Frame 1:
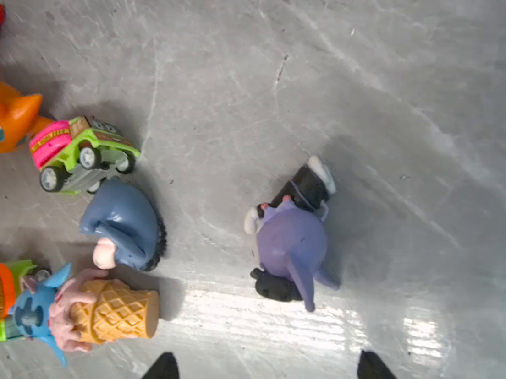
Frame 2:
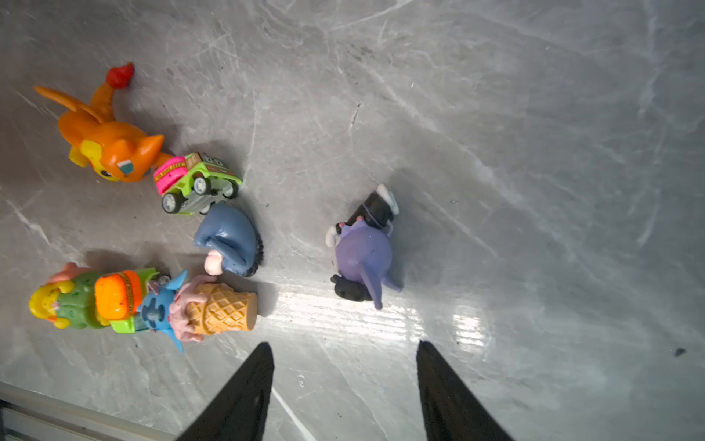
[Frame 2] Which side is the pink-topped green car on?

Left.

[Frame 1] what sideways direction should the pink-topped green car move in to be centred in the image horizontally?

Right.

